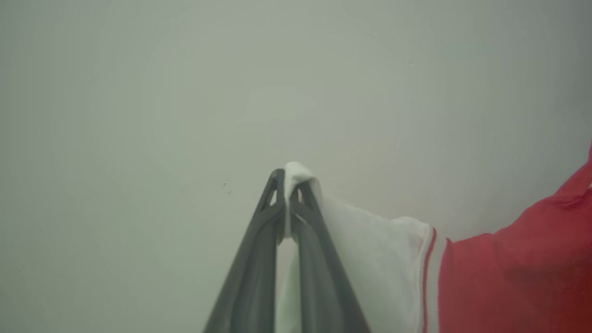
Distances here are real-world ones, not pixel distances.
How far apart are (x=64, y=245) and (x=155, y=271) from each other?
146 mm

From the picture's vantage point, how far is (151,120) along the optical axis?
34.2 centimetres

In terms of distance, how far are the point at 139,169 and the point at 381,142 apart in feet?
1.24

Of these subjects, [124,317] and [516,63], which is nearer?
[124,317]

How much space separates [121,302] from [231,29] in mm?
446

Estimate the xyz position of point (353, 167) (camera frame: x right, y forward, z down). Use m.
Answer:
(0.092, 0.358, 0.012)

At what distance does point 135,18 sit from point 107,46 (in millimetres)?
64

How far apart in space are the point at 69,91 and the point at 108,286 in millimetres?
305

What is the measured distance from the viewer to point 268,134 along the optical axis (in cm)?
35.3

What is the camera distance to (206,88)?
1.146 ft

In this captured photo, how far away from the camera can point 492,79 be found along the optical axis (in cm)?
37.3

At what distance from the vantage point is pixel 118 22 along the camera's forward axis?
0.34 metres

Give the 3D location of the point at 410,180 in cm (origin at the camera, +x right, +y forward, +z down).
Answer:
(18.6, 36.4, 3.4)

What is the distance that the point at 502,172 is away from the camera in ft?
1.23

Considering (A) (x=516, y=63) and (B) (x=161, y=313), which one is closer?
(B) (x=161, y=313)

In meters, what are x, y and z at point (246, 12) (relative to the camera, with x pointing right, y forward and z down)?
(-0.079, 0.356, -0.236)

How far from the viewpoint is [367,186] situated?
0.36m

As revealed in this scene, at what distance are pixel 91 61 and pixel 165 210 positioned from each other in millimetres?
263

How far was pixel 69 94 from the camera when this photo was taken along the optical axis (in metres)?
0.33

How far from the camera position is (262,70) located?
0.35m
